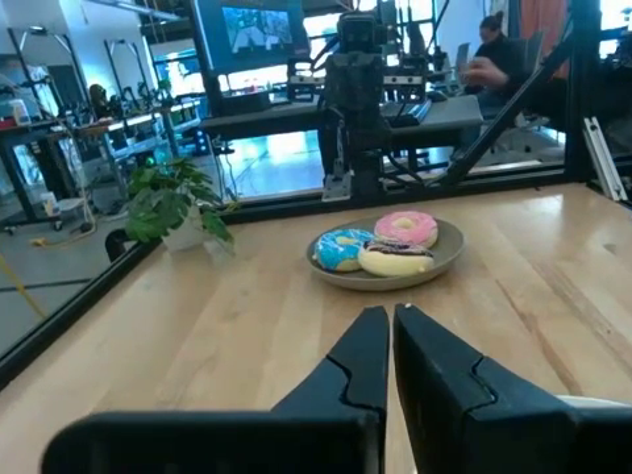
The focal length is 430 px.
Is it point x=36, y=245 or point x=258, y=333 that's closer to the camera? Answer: Point x=258, y=333
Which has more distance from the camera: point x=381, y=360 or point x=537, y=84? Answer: Point x=537, y=84
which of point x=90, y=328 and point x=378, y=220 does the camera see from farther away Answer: Point x=378, y=220
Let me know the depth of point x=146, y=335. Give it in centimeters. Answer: Approx. 46.3 centimeters
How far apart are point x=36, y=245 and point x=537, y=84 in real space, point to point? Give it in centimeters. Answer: Approx. 355.6 centimeters
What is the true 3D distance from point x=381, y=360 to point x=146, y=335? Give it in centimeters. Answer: Approx. 44.1 centimeters
